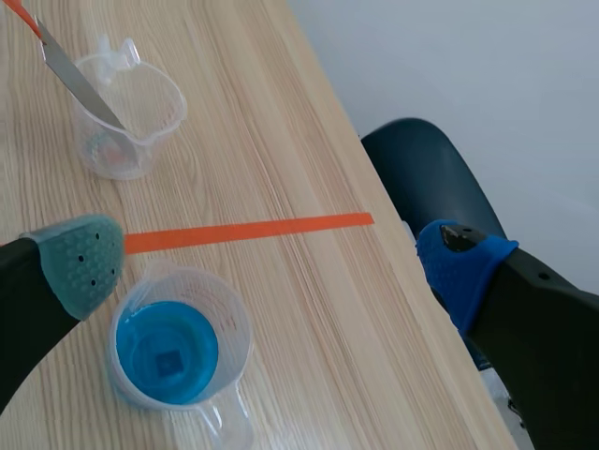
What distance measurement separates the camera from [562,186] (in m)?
1.116

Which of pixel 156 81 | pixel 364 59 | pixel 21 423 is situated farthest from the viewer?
pixel 364 59

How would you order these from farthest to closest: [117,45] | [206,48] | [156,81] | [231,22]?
[231,22] > [206,48] > [117,45] > [156,81]

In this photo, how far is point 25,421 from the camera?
0.246 m

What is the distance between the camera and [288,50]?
2.158 ft

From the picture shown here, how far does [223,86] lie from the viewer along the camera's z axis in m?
0.517

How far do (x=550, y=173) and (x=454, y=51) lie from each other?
50.1 cm

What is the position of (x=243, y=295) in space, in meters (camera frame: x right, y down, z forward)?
(-0.063, 0.075, 0.378)

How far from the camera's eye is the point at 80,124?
311 millimetres

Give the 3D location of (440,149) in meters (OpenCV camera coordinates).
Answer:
(0.236, -0.129, 0.639)

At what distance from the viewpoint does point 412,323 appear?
484mm

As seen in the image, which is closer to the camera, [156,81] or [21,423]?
[21,423]

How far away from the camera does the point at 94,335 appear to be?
0.291m

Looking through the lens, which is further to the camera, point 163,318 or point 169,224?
point 169,224

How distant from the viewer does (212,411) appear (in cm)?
31.0

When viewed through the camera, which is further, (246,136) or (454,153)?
(454,153)

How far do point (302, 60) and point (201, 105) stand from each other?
0.888 ft

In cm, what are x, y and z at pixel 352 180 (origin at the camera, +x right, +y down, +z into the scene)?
(7.2, -6.6, 56.8)

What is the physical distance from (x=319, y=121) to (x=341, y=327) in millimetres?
337

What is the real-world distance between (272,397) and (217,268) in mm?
136

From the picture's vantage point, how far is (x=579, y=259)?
1.287 m

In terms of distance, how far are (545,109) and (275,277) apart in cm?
94.9

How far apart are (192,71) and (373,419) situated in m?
0.486
